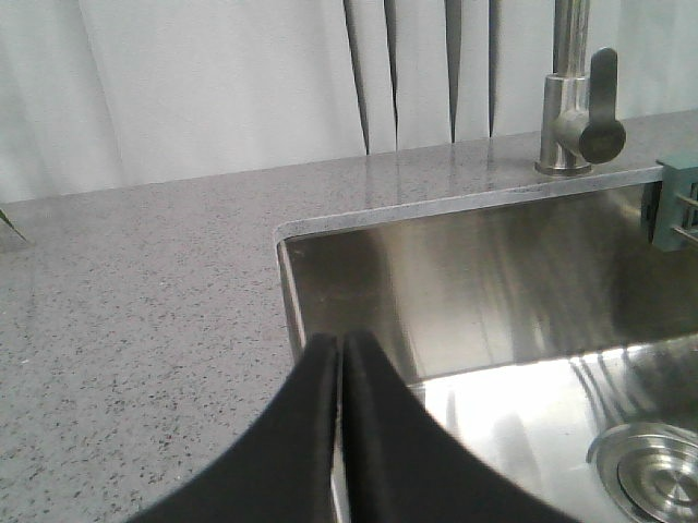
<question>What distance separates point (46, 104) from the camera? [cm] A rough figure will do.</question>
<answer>56 cm</answer>
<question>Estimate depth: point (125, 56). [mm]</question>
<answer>547 mm</answer>
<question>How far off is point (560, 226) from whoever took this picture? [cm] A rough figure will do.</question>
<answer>51 cm</answer>
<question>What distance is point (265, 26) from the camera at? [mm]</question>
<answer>565 mm</answer>
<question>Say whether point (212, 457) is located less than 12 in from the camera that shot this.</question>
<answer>yep</answer>
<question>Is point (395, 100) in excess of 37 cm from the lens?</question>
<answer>yep</answer>
